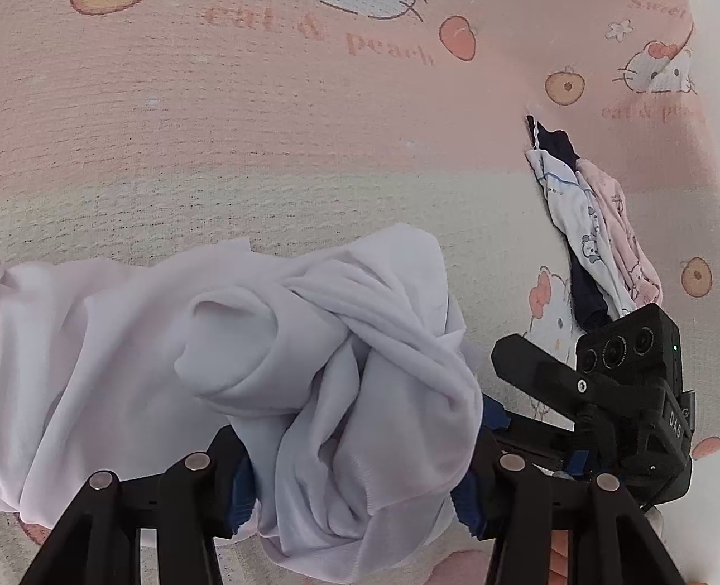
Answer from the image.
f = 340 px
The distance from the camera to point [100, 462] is 112 mm.
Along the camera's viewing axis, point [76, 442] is 109 mm out.
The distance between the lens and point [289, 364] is 91 mm.
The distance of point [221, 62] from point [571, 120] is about 531 mm.
